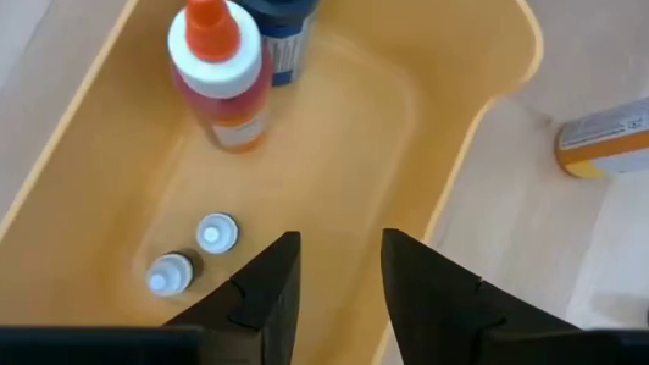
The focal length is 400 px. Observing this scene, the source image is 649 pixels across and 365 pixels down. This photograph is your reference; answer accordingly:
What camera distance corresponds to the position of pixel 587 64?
24.7cm

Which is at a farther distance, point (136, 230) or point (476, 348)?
point (136, 230)

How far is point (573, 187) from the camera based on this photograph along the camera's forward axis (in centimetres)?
23.7

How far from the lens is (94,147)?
14.2cm

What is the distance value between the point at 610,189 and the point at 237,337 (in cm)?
26.6

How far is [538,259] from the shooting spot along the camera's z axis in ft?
0.751

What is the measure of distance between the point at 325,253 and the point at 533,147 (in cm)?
13.8

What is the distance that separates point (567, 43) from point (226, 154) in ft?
0.710

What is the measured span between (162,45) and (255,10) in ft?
0.146

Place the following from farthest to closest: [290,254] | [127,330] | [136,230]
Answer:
[136,230], [290,254], [127,330]

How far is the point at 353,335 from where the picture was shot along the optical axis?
18.9cm

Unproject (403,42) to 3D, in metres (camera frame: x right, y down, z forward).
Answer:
(0.040, -0.072, 0.205)

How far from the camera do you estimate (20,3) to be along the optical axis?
0.648ft

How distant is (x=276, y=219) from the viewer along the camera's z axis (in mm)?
205

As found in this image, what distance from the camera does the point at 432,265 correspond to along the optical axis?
0.082m

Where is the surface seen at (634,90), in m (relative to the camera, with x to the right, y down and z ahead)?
(0.191, -0.057, 0.251)

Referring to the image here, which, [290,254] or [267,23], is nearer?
[290,254]

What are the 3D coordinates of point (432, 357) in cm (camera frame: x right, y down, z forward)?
(2.1, 3.3, 7.6)

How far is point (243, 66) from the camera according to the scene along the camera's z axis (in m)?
0.115

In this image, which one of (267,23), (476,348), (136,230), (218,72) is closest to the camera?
(476,348)

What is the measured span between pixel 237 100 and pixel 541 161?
7.45 inches

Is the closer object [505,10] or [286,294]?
[286,294]

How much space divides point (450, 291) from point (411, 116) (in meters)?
0.165
